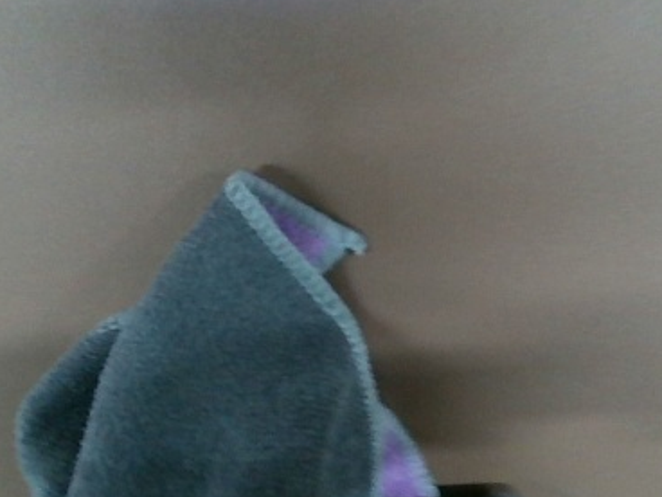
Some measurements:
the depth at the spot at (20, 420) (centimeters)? Approximately 20 centimeters.
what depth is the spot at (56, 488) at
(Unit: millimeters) Approximately 192 millimeters.
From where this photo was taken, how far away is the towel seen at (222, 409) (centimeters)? Approximately 18 centimeters.
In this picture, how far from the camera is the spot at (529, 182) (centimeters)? Approximately 18 centimeters.
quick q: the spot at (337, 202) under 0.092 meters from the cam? No.
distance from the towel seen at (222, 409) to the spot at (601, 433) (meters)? Approximately 0.12 meters.
